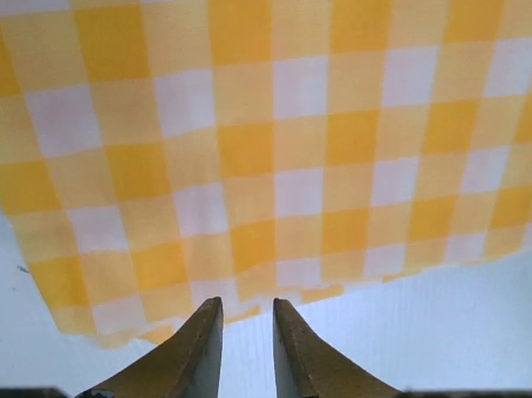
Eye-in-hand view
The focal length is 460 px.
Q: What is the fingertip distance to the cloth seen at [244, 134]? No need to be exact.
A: The cloth seen at [244, 134] sits 9 centimeters from the gripper's fingertips.
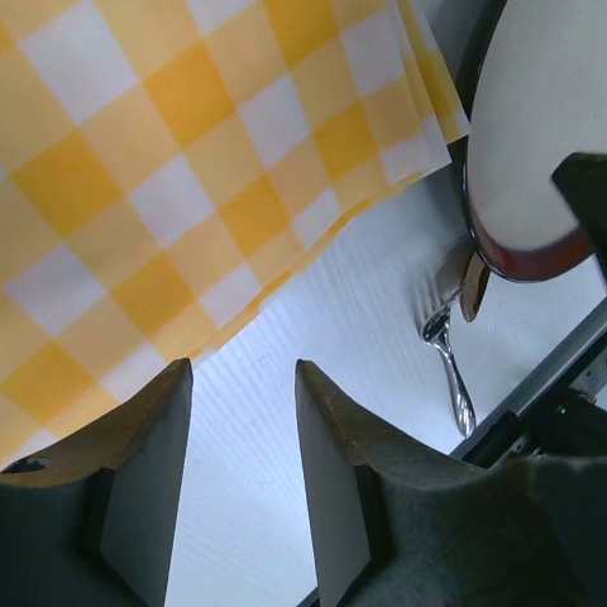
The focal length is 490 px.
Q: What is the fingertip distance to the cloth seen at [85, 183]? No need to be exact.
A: The cloth seen at [85, 183] sits 8 centimeters from the gripper's fingertips.
